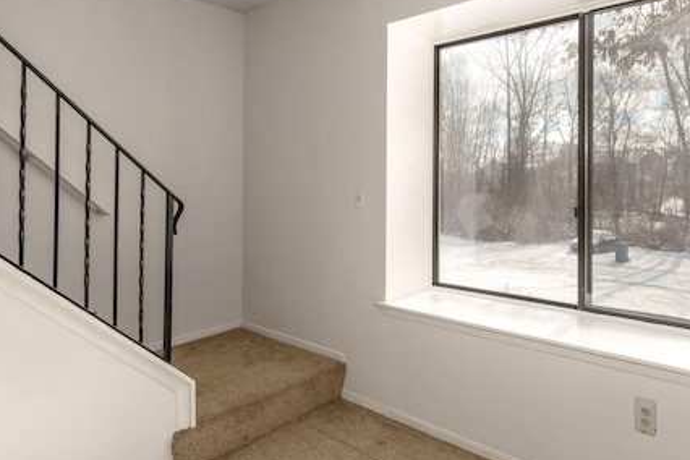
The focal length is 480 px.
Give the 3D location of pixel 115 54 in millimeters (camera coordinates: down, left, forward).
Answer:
(-1087, 1379, 3072)

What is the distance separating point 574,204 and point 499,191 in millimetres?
449

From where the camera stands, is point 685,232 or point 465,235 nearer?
point 685,232

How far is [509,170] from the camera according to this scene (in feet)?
8.52

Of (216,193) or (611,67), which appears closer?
(611,67)

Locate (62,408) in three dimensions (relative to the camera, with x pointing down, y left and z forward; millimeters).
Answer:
(660, 1040, 2025)

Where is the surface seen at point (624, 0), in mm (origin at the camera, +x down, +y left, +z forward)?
(-1083, -1319, 2037)

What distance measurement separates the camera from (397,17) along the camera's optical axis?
2534 mm

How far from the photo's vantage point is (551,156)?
94.4 inches

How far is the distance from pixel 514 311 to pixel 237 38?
273cm

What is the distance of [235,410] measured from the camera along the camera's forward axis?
2.50m

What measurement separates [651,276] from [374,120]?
1.63m

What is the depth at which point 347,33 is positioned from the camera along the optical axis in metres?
2.82

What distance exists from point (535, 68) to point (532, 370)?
154cm

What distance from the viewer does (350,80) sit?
9.30ft

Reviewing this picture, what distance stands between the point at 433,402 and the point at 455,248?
2.92 feet

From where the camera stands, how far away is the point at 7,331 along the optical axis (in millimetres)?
1869

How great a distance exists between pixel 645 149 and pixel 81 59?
3111mm

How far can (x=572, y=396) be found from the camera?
1.98 meters

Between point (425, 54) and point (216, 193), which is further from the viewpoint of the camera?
point (216, 193)

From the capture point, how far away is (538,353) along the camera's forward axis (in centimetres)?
208

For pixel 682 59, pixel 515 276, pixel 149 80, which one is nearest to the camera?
pixel 682 59

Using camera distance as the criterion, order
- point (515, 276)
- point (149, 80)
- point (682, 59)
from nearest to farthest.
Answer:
point (682, 59), point (515, 276), point (149, 80)
